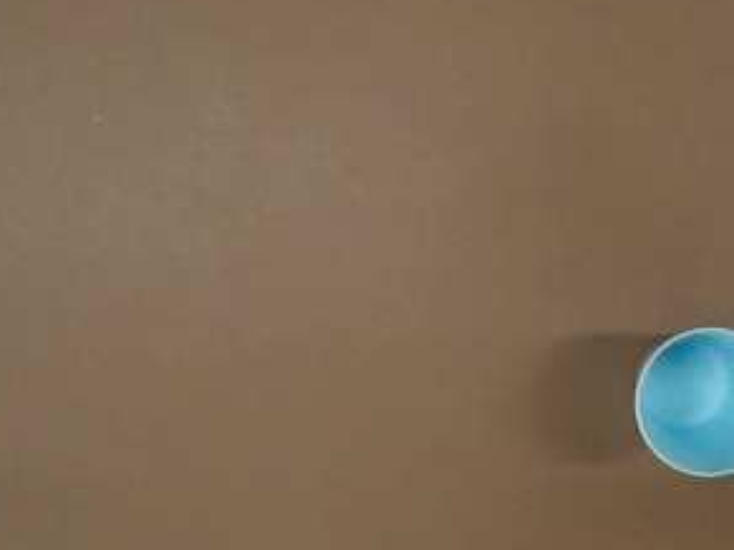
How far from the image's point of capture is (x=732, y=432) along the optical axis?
51.0 centimetres

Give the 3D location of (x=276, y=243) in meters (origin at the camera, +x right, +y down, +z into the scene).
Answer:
(-0.050, -0.017, 0.592)

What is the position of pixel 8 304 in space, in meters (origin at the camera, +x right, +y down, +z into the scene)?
(-0.206, 0.019, 0.616)

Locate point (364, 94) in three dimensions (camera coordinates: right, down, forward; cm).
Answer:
(0.1, -10.2, 58.3)

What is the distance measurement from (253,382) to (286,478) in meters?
0.06

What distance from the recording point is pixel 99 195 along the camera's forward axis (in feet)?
1.99

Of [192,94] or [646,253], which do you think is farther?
[192,94]

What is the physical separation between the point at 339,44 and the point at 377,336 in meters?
0.17

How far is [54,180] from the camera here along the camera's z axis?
611mm

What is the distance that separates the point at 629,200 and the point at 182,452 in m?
0.30

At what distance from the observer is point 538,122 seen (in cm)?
56.8

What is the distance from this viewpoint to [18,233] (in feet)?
2.02

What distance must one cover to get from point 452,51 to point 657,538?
1.018ft

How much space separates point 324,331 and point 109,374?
0.13m

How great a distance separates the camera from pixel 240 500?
1.958ft

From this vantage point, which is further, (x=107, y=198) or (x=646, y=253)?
(x=107, y=198)

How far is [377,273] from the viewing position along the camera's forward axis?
1.914 ft

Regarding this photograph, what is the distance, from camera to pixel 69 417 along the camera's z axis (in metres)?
0.61

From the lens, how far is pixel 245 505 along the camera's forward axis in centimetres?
59.6

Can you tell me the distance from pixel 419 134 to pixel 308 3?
96 millimetres
